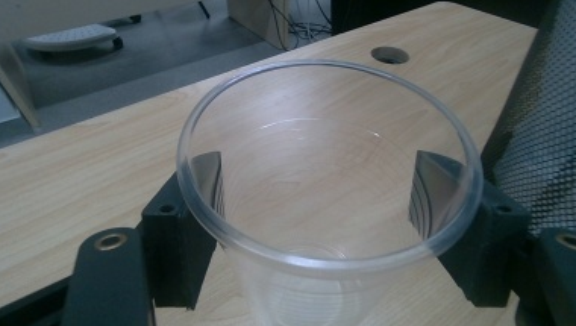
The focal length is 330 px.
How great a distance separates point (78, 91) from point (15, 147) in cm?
135.4

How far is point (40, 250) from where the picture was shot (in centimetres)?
21.9

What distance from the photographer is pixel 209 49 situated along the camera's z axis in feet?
5.655

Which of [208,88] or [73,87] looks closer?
[208,88]

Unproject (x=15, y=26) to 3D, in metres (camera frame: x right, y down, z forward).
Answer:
(-0.903, -0.453, 1.062)

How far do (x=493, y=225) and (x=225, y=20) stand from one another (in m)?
2.160

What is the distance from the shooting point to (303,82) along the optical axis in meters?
0.127

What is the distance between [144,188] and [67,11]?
47.66 inches

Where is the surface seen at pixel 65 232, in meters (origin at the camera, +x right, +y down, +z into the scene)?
(-0.156, 0.049, 0.229)

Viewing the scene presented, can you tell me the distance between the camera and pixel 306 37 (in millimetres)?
1806

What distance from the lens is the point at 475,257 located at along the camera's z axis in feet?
0.248

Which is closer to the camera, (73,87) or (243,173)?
(243,173)

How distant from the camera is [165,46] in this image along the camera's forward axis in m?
1.729

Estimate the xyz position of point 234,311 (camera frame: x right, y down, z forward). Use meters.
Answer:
(-0.032, 0.087, 0.194)

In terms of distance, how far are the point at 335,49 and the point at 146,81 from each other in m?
1.287

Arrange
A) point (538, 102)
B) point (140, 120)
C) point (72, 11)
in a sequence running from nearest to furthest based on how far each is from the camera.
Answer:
1. point (538, 102)
2. point (140, 120)
3. point (72, 11)

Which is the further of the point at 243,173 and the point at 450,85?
the point at 450,85

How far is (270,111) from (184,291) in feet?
0.247

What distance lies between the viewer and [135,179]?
26.5cm

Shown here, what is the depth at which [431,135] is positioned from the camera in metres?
0.100

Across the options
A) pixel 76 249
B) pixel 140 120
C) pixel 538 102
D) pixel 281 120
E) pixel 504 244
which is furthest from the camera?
pixel 140 120

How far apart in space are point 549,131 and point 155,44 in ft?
6.195

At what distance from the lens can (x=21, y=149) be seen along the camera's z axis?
0.946 ft
